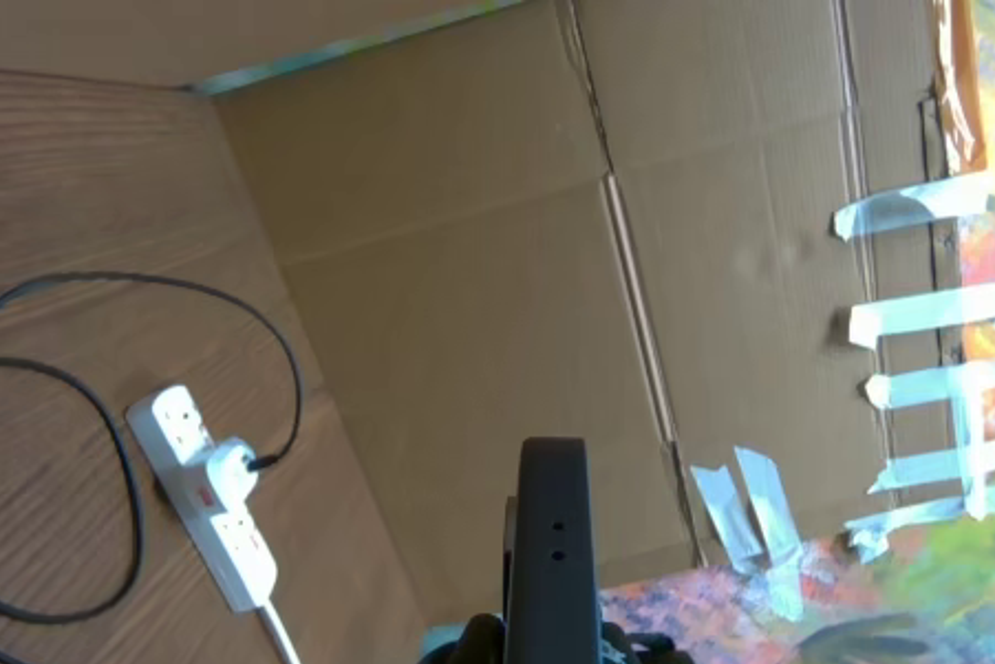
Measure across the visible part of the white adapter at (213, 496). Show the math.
Real span ≈ 6.6 cm
Edges: (181, 515), (254, 474)
Span in the image = √((254 − 181)² + (515 − 474)²) = 84 px
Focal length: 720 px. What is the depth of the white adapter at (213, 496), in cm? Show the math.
Distance from the camera = focal length × real span ÷ span in the image = 720 × 6.6 ÷ 84 = 56.6 cm
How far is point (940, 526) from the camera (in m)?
1.077
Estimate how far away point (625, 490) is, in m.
1.048
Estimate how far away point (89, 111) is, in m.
0.612
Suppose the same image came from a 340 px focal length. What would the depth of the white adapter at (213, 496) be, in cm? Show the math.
Distance from the camera = focal length × real span ÷ span in the image = 340 × 6.6 ÷ 84 = 26.7 cm
